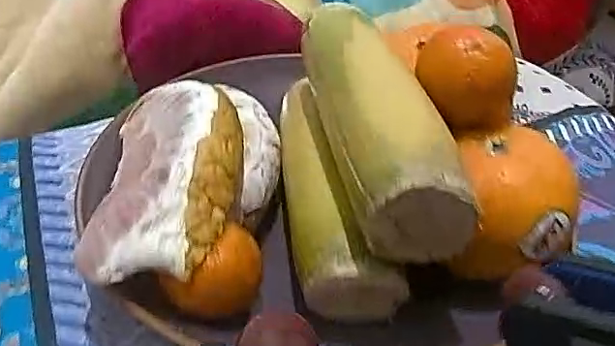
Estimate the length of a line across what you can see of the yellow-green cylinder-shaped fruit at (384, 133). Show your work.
True size ~ 3.4 cm
Edges: (331, 151), (438, 115)
Apparent size = sqrt((438 - 331)**2 + (151 - 115)**2) = 113 px
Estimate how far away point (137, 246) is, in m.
0.168
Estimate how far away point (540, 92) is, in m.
0.320
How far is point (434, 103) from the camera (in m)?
0.196
